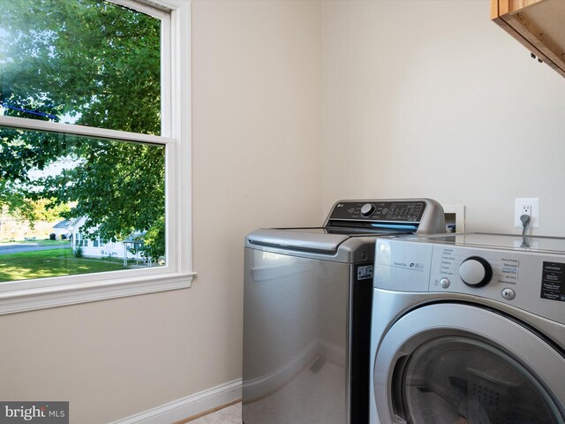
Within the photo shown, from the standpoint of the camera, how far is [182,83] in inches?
70.9

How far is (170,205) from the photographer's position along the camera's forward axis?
1.79m

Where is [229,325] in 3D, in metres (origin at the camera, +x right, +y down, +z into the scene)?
(-0.28, 0.60, 1.99)

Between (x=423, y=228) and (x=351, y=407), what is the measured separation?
0.71 m

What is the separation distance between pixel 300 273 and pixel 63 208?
1021mm

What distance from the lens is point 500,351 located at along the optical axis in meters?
0.88

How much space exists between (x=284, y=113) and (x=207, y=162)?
63 centimetres

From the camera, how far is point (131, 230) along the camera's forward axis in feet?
5.71

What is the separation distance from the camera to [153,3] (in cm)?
175

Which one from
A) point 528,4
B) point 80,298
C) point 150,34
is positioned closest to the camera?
point 528,4

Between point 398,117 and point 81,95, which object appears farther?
point 398,117

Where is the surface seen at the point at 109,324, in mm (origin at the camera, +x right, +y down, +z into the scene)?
(-742, 481, 1600)

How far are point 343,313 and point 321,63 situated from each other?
1788mm

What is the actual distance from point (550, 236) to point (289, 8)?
1858 mm

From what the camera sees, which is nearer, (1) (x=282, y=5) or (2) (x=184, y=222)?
(2) (x=184, y=222)

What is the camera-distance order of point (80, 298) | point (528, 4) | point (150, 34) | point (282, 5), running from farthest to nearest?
point (282, 5) → point (150, 34) → point (80, 298) → point (528, 4)

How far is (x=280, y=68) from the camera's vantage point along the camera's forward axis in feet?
7.31

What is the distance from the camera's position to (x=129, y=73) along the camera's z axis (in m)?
1.73

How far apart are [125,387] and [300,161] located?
151 cm

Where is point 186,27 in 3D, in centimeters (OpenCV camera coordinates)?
(-46, -89, 181)

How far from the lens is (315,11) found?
7.97 feet

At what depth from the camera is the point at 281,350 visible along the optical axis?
1.50m

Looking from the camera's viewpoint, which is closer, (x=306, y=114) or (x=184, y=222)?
(x=184, y=222)
